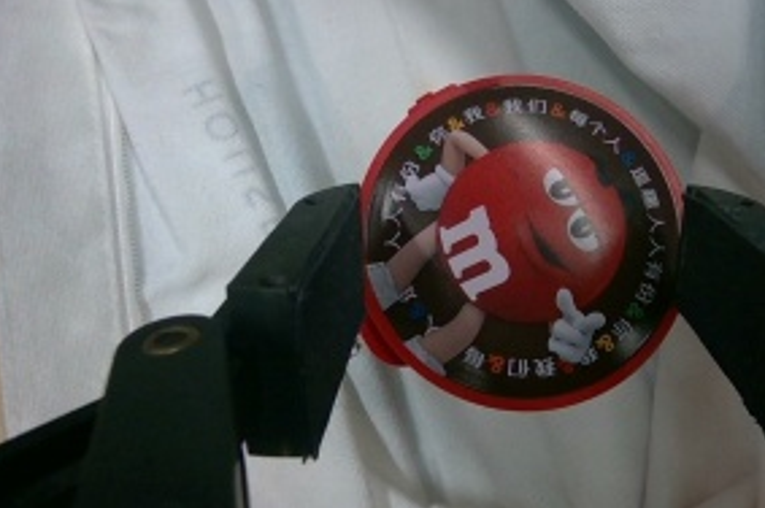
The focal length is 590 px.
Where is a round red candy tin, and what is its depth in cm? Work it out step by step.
Pixel: (523, 185)
Edge pixels: (521, 77), (521, 409)
Apparent size = 409 - 77 = 332 px
Actual size ~ 6.3 cm
Depth = focal length * actual size / apparent size = 590 * 6.3 / 332 = 11.2 cm
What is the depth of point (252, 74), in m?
0.184
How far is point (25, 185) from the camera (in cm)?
15.9
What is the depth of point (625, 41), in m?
0.151
